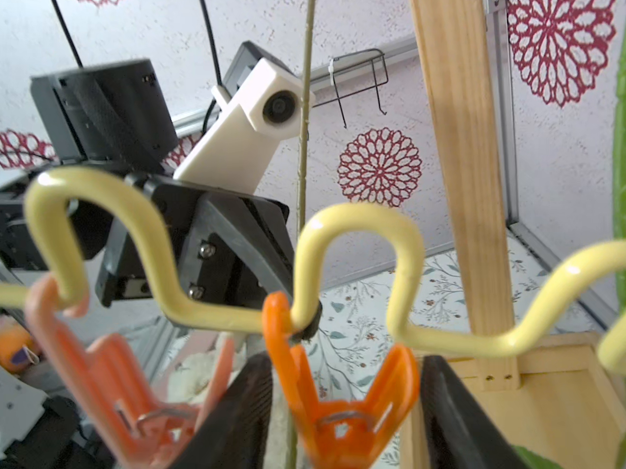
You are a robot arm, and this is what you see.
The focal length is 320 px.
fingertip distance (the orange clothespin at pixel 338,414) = 1 cm
